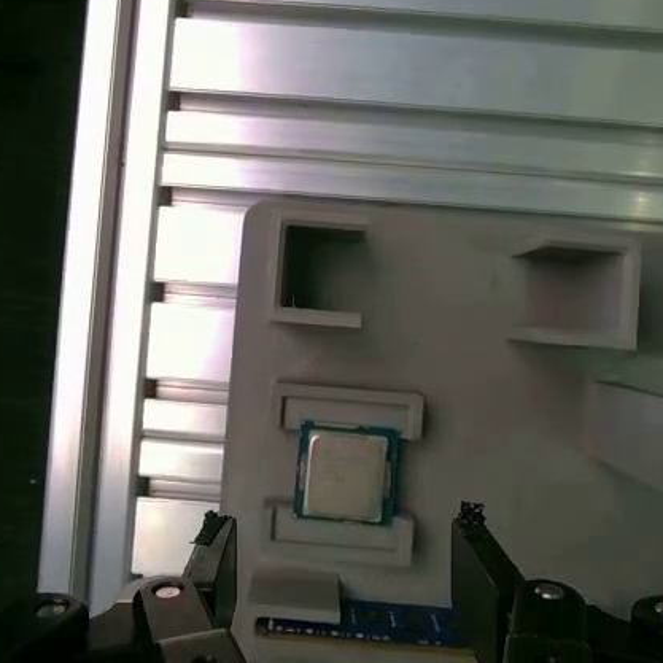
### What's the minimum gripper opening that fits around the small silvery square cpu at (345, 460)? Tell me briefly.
The true width of the small silvery square cpu at (345, 460) is 3.7cm.

